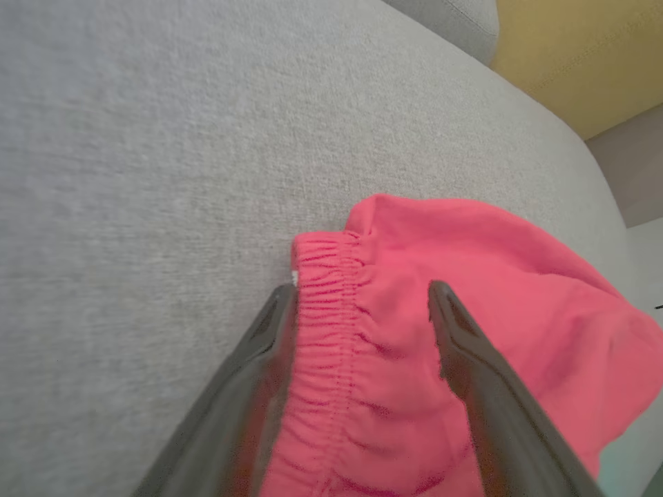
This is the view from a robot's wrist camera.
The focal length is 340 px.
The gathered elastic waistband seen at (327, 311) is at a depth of 11.7 centimeters.
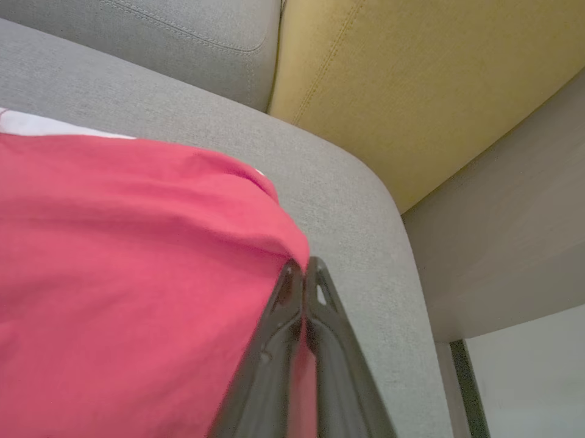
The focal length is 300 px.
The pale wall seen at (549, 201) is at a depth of 36.7 centimeters.
